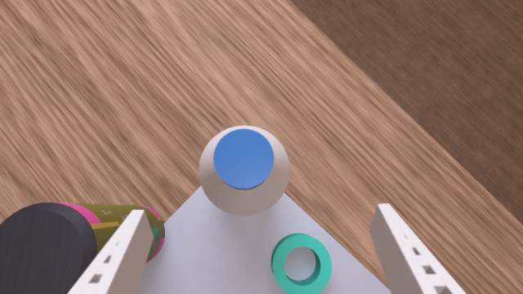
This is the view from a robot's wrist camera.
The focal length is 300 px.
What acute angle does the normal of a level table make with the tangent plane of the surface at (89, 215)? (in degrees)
0
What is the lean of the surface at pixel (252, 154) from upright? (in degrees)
90
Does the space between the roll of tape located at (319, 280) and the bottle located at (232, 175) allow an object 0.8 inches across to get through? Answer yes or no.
Yes
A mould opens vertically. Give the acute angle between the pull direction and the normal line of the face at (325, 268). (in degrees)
0
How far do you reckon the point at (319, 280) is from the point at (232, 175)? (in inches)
6.3
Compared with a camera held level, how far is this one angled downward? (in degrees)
78
